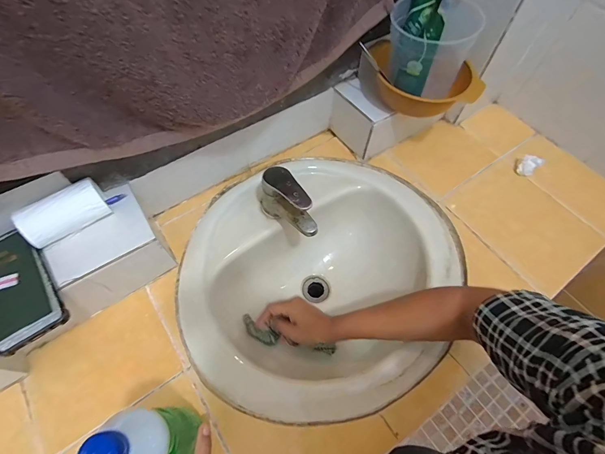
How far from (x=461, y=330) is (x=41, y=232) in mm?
584

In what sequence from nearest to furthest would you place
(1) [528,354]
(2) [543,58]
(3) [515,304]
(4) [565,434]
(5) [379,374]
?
(4) [565,434] → (1) [528,354] → (3) [515,304] → (5) [379,374] → (2) [543,58]

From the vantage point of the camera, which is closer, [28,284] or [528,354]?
[528,354]

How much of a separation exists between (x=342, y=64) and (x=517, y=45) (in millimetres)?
486

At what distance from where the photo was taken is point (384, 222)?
66.7 cm

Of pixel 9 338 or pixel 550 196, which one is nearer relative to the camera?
pixel 9 338

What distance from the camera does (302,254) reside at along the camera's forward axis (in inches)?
28.21

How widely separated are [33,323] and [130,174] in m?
0.237

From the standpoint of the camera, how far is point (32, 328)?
384 millimetres

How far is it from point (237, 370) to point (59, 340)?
275 mm

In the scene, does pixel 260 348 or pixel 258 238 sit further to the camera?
pixel 258 238

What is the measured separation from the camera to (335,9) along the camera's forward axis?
469 millimetres

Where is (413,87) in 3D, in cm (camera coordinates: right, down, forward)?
(19.1, -24.1, 56.2)

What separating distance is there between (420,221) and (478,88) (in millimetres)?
251

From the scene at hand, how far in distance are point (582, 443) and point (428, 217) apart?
18.27 inches

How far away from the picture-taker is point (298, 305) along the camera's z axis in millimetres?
539

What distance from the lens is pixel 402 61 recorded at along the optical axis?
54.7cm

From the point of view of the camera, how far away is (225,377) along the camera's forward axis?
484 millimetres

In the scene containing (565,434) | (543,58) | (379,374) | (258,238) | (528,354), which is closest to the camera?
(565,434)

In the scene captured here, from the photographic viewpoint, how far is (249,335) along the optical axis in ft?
1.860

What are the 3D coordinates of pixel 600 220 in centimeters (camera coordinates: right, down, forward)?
(58.1, -1.3, 63.2)

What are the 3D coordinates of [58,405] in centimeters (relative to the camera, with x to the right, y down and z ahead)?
(-34.8, 25.3, 46.3)

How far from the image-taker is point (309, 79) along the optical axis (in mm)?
529
